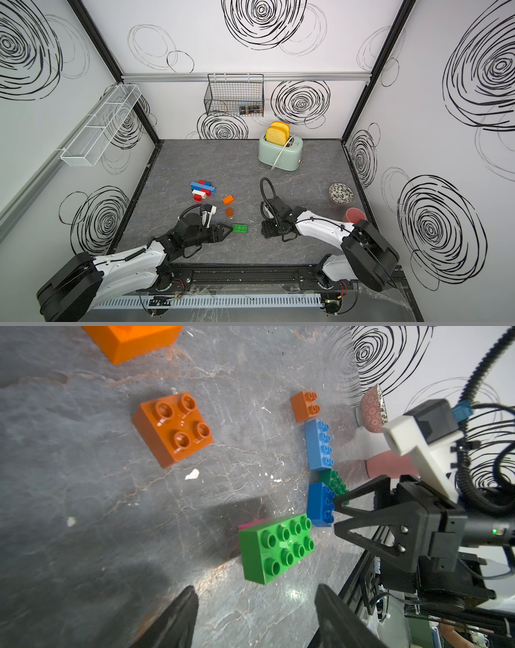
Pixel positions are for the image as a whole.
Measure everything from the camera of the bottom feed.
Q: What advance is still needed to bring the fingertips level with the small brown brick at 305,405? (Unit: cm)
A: 18.8 cm or so.
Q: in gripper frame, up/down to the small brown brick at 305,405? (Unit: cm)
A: A correction of 7.3 cm up.
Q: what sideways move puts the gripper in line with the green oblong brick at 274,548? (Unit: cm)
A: Around 1.3 cm right.
